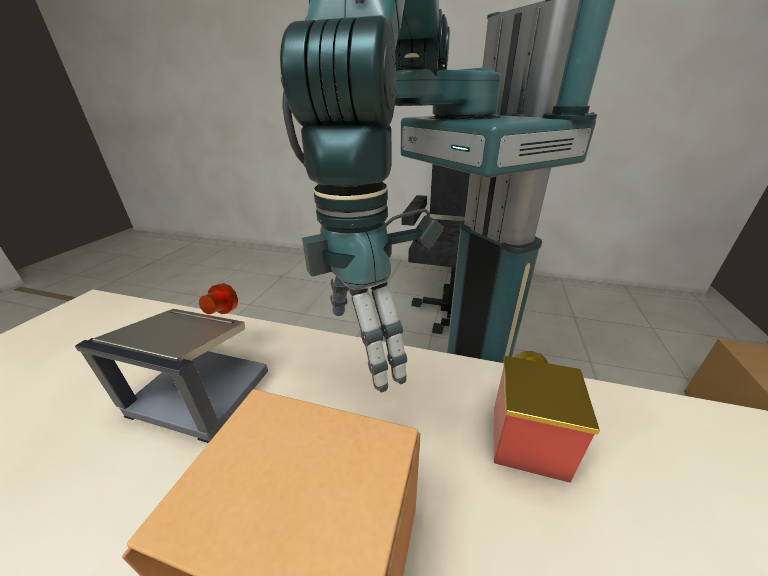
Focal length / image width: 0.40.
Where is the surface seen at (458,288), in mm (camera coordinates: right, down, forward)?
(233, 2, 1012)

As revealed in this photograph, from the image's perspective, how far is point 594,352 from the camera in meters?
1.76

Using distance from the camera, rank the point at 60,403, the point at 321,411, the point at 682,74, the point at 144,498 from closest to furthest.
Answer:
the point at 321,411 → the point at 144,498 → the point at 60,403 → the point at 682,74

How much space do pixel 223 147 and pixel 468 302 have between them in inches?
106.25

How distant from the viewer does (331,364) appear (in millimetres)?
575

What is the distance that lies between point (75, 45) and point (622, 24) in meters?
3.98

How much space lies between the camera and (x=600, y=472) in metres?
0.40

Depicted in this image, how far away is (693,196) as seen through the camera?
199.9 centimetres

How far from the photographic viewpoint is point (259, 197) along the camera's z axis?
2.89m

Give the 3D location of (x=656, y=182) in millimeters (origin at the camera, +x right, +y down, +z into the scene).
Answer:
(1700, -658, 2017)

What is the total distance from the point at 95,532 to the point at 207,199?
3.23 meters

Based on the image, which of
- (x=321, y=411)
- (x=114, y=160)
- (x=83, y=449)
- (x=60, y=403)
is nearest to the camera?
(x=321, y=411)

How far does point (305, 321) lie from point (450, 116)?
5.409ft

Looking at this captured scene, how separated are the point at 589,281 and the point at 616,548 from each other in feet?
8.15

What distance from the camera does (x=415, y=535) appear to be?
349 mm

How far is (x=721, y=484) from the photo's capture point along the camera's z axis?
389 mm

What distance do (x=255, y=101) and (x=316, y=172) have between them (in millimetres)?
2784

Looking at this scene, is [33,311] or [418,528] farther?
[33,311]

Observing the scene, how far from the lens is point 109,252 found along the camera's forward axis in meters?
3.04

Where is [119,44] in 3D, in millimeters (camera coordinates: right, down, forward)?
(-2097, -1930, 2562)

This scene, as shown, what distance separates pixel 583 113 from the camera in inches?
22.49

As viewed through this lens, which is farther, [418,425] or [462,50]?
[462,50]

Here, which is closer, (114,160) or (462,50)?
(462,50)
